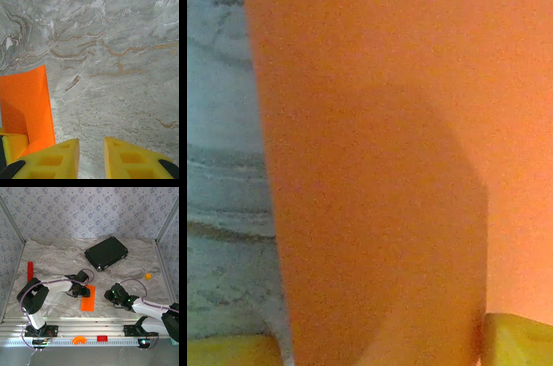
What three-part shift, in the hand's frame, reaches the paper at column 446, row 104 in inches?
Answer:
0.5 in to the right; 1.9 in up; 0.2 in forward
